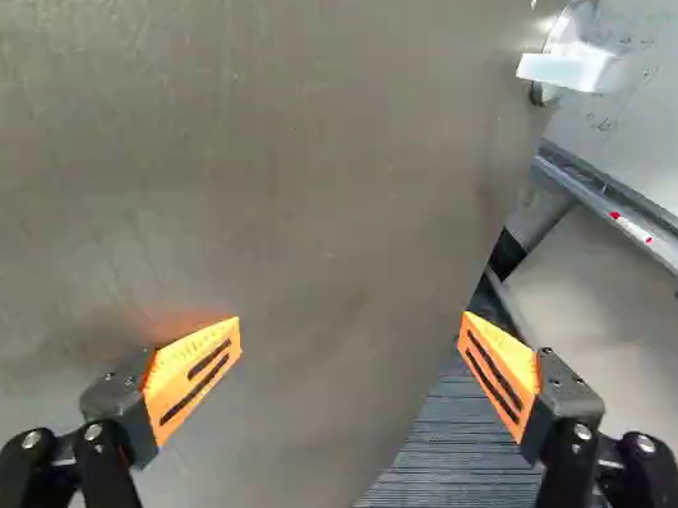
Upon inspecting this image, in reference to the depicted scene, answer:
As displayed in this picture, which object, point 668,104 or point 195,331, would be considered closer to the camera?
point 195,331

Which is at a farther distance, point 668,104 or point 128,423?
point 668,104

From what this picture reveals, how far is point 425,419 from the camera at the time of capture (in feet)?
3.21

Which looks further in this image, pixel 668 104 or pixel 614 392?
pixel 614 392

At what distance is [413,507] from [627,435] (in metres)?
0.91

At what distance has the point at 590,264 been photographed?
1034 millimetres

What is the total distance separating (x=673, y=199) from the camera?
0.65 meters

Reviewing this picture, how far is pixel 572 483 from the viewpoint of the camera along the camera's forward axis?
87 mm

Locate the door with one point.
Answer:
[239,125]

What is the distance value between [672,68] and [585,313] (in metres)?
0.73

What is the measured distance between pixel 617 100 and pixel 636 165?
7.85 inches

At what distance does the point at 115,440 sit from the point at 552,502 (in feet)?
0.44

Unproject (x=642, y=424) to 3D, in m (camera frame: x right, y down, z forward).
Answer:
(0.814, 0.456, 0.788)

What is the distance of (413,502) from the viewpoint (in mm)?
797

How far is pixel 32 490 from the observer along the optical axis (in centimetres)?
8.3

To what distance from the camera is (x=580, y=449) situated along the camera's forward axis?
97 mm

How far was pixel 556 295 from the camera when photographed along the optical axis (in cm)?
116.1

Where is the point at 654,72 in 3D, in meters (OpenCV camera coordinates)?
(0.756, -0.437, 0.699)
